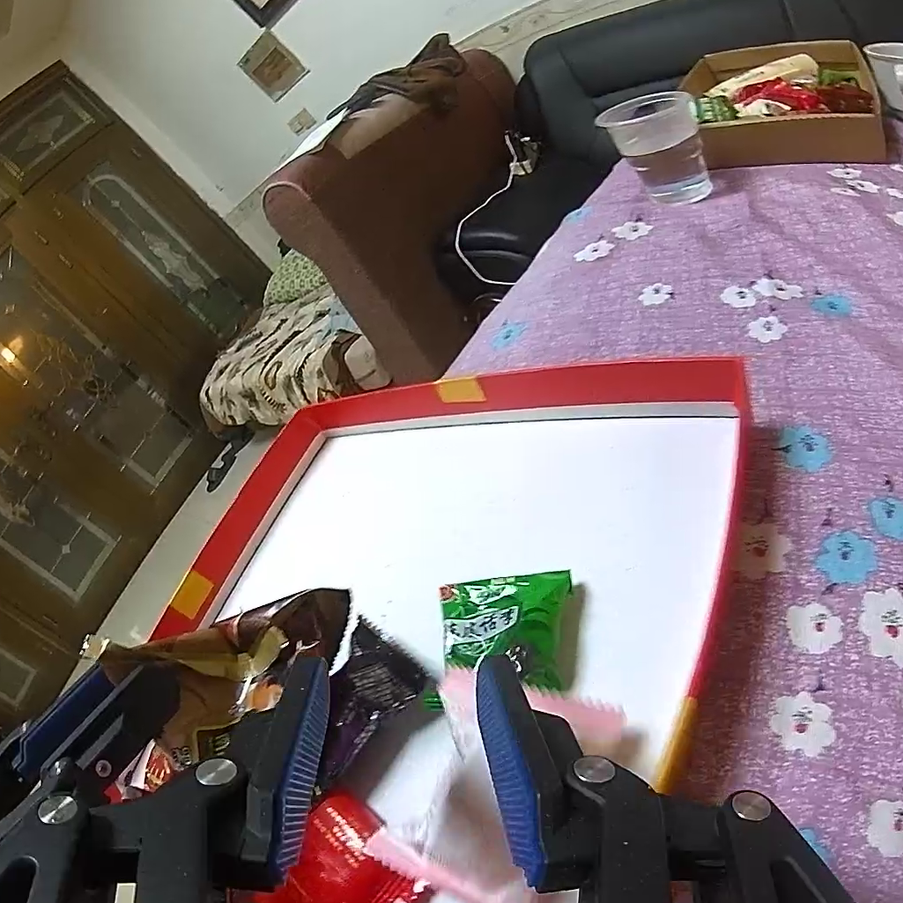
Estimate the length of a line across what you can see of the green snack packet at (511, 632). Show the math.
Physical size ≈ 3.9 cm
Edges: (443, 636), (563, 630)
Size in pixels = √((563 − 443)² + (636 − 630)²) = 120 px
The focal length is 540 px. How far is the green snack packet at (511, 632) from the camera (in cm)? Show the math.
Distance = focal length × physical size / size in pixels = 540 × 3.9 / 120 = 17.6 cm
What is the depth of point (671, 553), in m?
0.163
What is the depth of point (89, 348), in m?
2.479
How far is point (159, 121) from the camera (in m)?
2.242
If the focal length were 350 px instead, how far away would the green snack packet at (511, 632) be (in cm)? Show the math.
Distance = focal length × physical size / size in pixels = 350 × 3.9 / 120 = 11.4 cm
